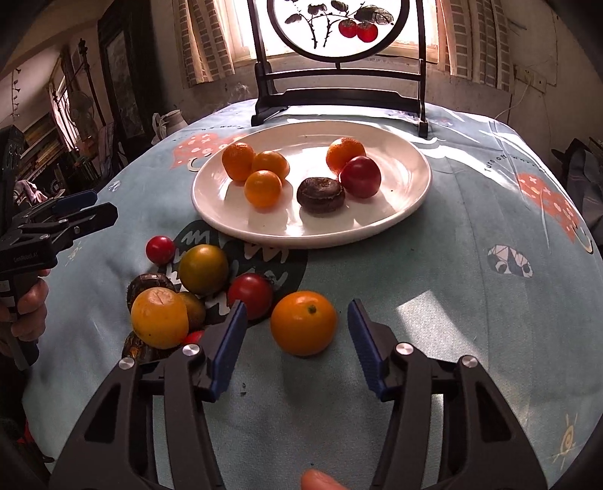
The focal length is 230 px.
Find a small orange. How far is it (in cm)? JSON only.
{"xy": [237, 157], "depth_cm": 23.5}
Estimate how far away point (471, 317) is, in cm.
11.8
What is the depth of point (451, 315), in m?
0.12
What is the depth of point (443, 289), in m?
0.14
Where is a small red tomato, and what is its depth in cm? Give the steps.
Pixel: (361, 176)
Endpoints: (349, 160), (373, 195)
Span in the image = √((373 − 349)² + (195 − 160)²) = 42 px
Actual span ≈ 3.8 cm
Depth = focal length × actual span ÷ span in the image = 230 × 3.8 ÷ 42 = 20.8 cm
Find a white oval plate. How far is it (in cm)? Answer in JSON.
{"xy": [283, 227], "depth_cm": 19.9}
